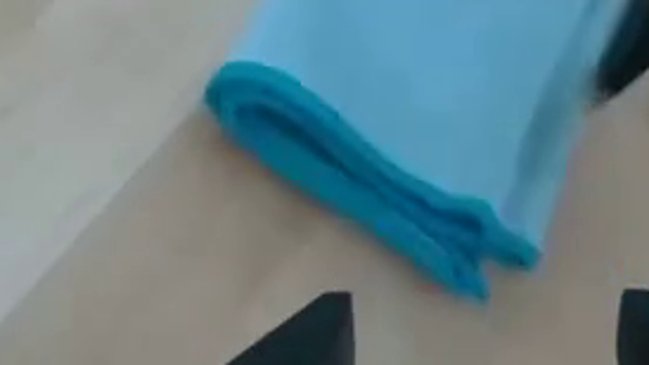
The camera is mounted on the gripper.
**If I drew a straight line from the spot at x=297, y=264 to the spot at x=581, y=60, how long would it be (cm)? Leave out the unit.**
13.0

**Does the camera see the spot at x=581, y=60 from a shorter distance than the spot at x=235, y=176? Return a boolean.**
False

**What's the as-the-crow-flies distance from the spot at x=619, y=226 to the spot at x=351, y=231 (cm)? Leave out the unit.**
10.2

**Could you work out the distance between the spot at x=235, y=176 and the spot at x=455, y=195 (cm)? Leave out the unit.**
6.4

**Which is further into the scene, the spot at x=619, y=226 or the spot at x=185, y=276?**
spot at x=619, y=226

